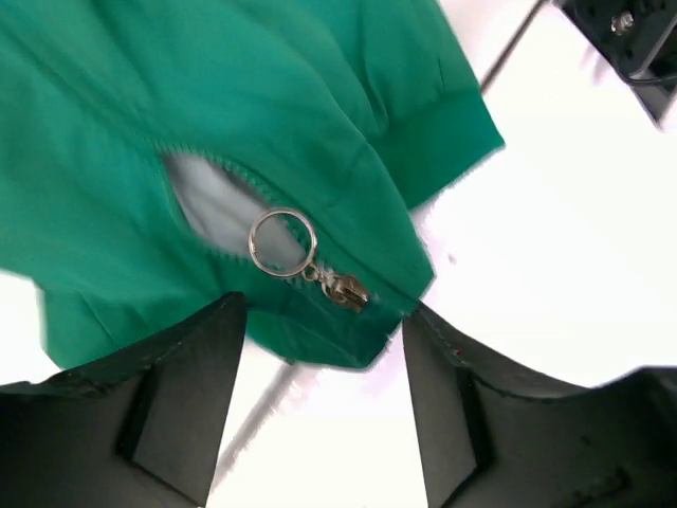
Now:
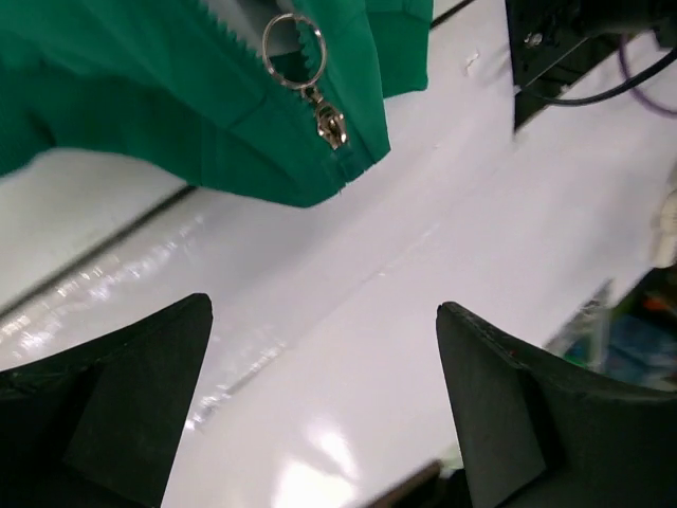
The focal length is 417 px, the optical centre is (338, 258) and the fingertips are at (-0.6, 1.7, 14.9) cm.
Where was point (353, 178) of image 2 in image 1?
[393, 327]
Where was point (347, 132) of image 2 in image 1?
[368, 288]
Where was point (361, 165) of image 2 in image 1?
[397, 312]
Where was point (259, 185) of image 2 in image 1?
[323, 356]
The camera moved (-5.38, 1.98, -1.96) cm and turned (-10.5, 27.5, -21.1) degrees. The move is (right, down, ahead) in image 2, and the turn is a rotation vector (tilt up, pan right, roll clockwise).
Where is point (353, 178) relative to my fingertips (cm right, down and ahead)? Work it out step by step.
In image 1: (393, 327)
Lens distortion: small
With the camera's turn undone = (393, 327) rotated by (10.5, -27.5, 21.1) degrees = (175, 229)
Parallax in x = 175 - 353 = -178 px
Pixels from centre = 175 - 338 = -163 px
Depth = (focal length × move right - pixels from centre × move ahead) / parallax = (417 × (-5.38) - (-163) × (-1.96)) / (-178) = (-2243.46 - 319.48) / (-178) = -2562.94 / (-178) = 14.4 cm
Right of the camera = (x - centre x) × depth / focal length = (353 - 338) × 14.4 / 417 = 0.5 cm
Down from the camera = (y - centre y) × depth / focal length = (178 - 258) × 14.4 / 417 = -2.8 cm
Offset = (right, down, depth) - fingertips = (0.5, -2.8, 14.4) - (-0.6, 1.7, 14.9) = (1.1, -4.5, -0.5) cm
Between the fingers? no
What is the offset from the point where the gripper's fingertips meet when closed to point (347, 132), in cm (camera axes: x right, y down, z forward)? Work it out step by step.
In image 1: (368, 288)
Lens distortion: small
With the camera's turn undone = (368, 288) rotated by (10.5, -27.5, 21.1) degrees = (162, 181)
Parallax in x = 162 - 347 = -185 px
Pixels from centre = 162 - 338 = -176 px
Depth = (focal length × move right - pixels from centre × move ahead) / parallax = (417 × (-5.38) - (-176) × (-1.96)) / (-185) = (-2243.46 - 344.96) / (-185) = -2588.42 / (-185) = 14.0 cm
Right of the camera = (x - centre x) × depth / focal length = (347 - 338) × 14.0 / 417 = 0.3 cm
Down from the camera = (y - centre y) × depth / focal length = (132 - 258) × 14.0 / 417 = -4.2 cm
Offset = (right, down, depth) - fingertips = (0.3, -4.2, 14.0) - (-0.6, 1.7, 14.9) = (0.9, -5.9, -0.9) cm
Between the fingers? no
